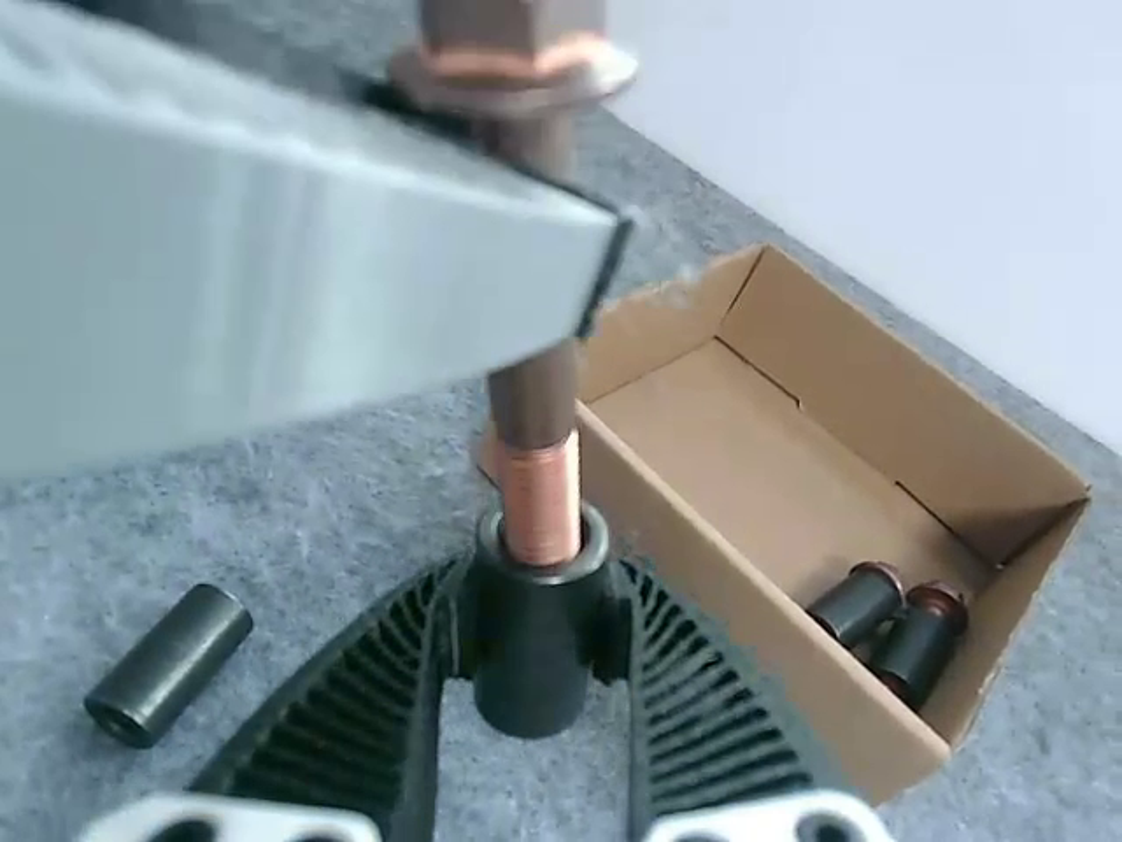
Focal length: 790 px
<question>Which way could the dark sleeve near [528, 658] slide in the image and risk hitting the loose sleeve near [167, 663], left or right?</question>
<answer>left</answer>
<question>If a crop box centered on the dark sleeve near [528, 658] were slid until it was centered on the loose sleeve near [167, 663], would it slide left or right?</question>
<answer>left</answer>
